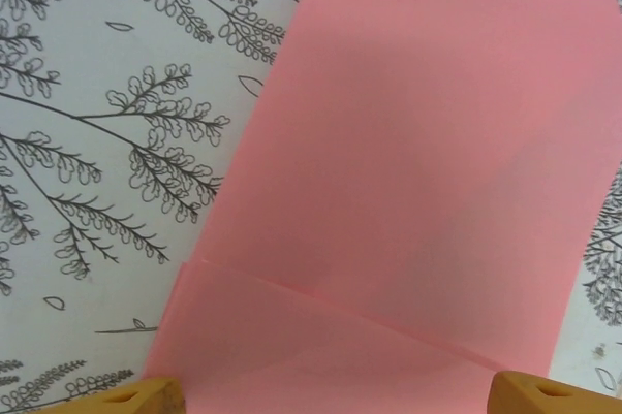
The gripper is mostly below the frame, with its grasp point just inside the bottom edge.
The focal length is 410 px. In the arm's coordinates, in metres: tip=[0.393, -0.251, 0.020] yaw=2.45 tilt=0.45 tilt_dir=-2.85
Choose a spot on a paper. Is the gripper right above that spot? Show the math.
Paper: at (413, 200)
Going straight down, the gripper lands at: (325, 378)
Offset right in the picture ≈ 0.025 m
Offset up in the picture ≈ 0.044 m
Picture right, in the arm's axes = (cos(yaw), sin(yaw)) = (cos(2.45), sin(2.45)) = (-0.770, 0.638)
Picture up, in the arm's axes = (-sin(yaw), cos(yaw)) = (-0.638, -0.770)
Move = offset right × picture right + offset up × picture up = 0.025 × (-0.770, 0.638) + 0.044 × (-0.638, -0.770) = (-0.047, -0.018) m
Goal = tip + move = (0.393, -0.251) + (-0.047, -0.018) = (0.346, -0.269) m
Distance to move = √((-0.047)² + (-0.018)²) = 0.050 m
Lined up (within 0.02 m)? 0.050 ≥ 0.02, so no
